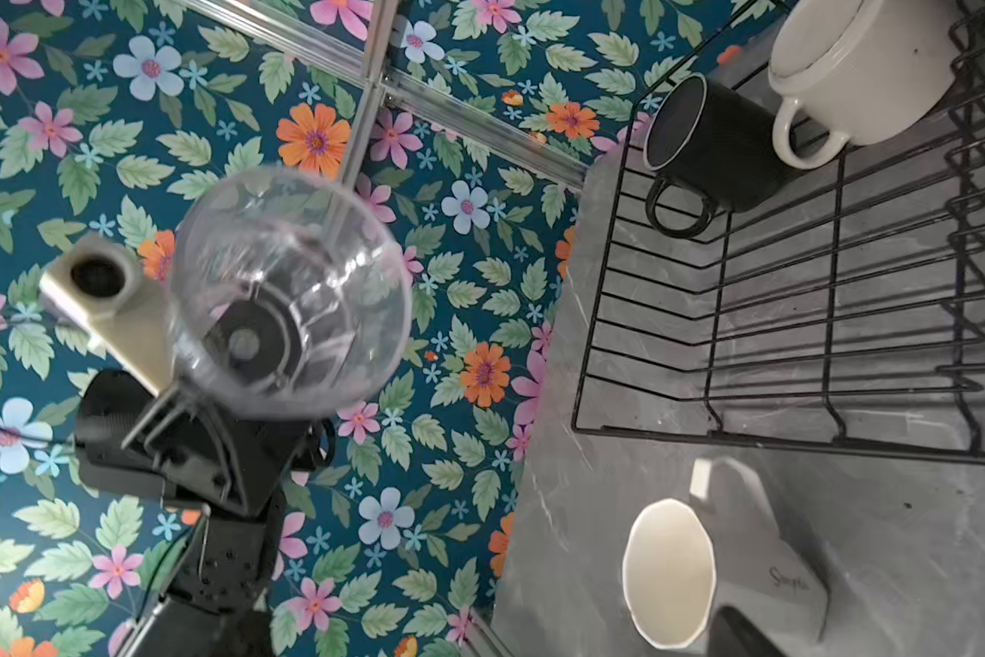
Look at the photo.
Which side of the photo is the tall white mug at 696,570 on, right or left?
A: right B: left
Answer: A: right
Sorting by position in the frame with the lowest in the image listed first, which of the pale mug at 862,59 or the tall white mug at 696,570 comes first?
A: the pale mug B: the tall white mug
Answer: B: the tall white mug
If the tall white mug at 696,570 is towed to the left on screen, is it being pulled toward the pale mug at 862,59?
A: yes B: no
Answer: B: no
